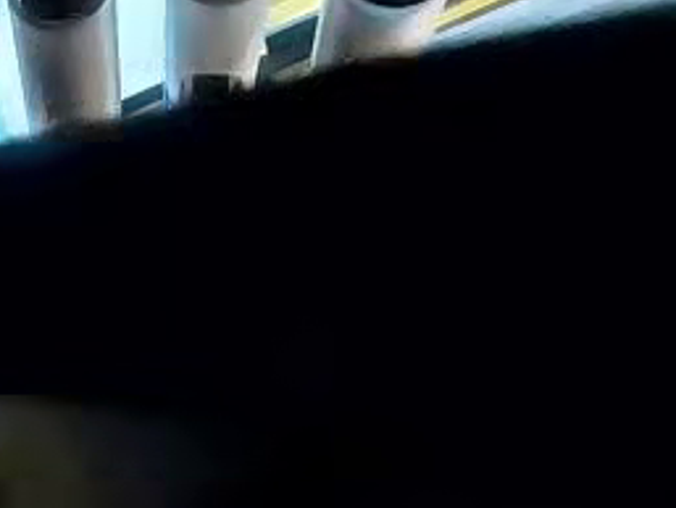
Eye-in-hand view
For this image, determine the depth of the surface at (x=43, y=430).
Approx. 6.3 cm.

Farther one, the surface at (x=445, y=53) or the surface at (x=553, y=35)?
The surface at (x=553, y=35).

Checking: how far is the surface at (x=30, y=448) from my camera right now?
Approx. 6.4 cm.

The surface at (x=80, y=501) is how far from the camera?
Approx. 6.1 cm.

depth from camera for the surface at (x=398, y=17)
Approx. 14.4 cm.

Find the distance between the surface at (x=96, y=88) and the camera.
Approx. 10.4 cm.

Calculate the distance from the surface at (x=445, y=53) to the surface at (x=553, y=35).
Approx. 3.6 cm.

